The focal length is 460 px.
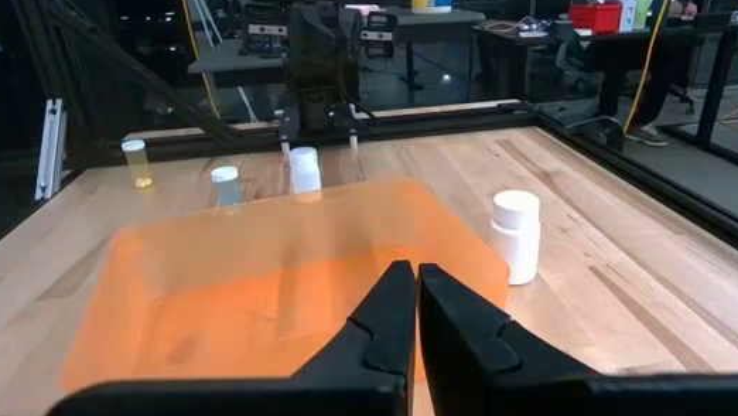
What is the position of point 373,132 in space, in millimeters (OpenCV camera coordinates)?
(9, -123, 751)

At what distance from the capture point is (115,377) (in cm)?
30.4

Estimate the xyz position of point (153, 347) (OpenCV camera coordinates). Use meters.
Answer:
(-0.157, 0.101, 0.338)

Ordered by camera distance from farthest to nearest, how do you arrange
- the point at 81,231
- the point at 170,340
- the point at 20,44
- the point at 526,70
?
the point at 526,70, the point at 20,44, the point at 81,231, the point at 170,340

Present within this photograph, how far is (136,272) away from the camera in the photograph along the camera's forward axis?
1.242 feet

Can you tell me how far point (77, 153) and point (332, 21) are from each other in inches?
17.77

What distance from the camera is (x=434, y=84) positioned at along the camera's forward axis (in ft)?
11.104

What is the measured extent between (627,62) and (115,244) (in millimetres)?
3299

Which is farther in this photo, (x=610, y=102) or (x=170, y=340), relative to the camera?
(x=610, y=102)

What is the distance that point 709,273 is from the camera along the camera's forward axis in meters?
0.371

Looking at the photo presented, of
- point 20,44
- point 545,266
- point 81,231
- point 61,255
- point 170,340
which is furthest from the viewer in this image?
point 20,44

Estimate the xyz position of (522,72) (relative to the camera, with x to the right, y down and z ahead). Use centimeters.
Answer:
(103.4, -90.9, 306.4)

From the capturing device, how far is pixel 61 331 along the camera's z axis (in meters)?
0.363

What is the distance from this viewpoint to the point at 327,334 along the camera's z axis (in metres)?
0.340

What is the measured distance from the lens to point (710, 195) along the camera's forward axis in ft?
8.162

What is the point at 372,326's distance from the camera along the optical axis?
0.074m

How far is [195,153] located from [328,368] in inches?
28.36

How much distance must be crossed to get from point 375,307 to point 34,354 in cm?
37.0

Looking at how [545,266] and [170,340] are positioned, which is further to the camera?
[545,266]

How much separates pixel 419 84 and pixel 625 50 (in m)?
1.367

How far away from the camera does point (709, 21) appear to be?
2739 mm

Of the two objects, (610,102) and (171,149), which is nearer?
(171,149)

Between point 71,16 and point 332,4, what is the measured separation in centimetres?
36.8
